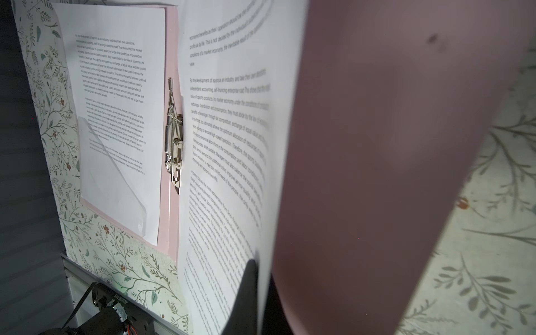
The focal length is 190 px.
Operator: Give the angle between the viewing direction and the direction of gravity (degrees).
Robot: Approximately 27°.
